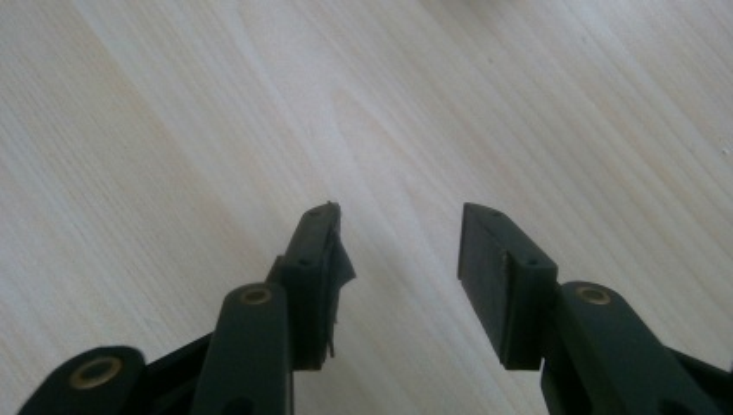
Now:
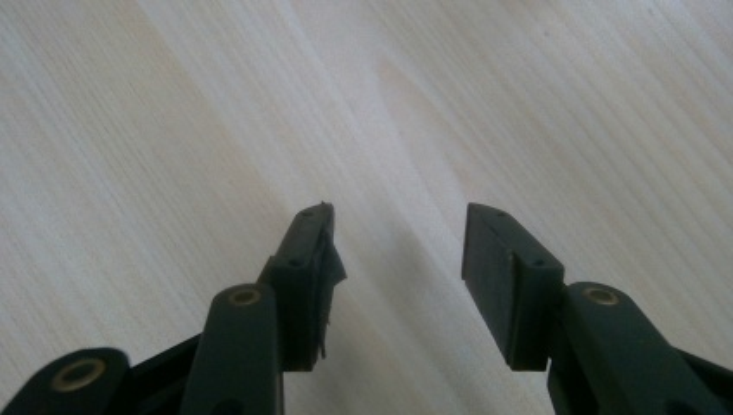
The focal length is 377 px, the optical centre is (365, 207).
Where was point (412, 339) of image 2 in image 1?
[370, 353]
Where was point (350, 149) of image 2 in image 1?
[307, 174]
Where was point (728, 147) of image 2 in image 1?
[656, 162]
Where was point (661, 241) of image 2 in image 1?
[600, 250]
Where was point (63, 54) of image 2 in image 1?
[24, 89]
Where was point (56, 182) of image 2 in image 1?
[18, 214]
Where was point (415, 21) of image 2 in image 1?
[367, 51]
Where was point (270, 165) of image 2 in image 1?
[231, 191]
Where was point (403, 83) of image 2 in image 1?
[357, 110]
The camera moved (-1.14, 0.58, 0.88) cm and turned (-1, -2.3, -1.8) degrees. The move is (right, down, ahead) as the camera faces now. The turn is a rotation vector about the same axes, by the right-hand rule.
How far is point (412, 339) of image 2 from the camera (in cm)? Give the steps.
Match in image 1: (370, 353)
Lens distortion: small
Without the rotation = (370, 353) rotated by (1, 2.3, 1.8) degrees = (381, 346)
Disparity in x = 381 − 412 = -31 px
Pixels from centre = 381 − 365 = 16 px
Depth = (focal length × move right − pixels from centre × move ahead) ÷ disparity = (377 × (-1.14) − 16 × 0.88) ÷ (-31) = (-429.78 − 14.08) ÷ (-31) = -443.86 ÷ (-31) = 14.3 cm
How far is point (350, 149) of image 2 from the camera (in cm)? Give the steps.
Match in image 1: (307, 174)
Lens distortion: small
Without the rotation = (307, 174) rotated by (1, 2.3, 1.8) degrees = (323, 166)
Disparity in x = 323 − 350 = -27 px
Pixels from centre = 323 − 365 = -42 px
Depth = (focal length × move right − pixels from centre × move ahead) ÷ disparity = (377 × (-1.14) − (-42) × 0.88) ÷ (-27) = (-429.78 − (-36.96)) ÷ (-27) = -392.82 ÷ (-27) = 14.5 cm
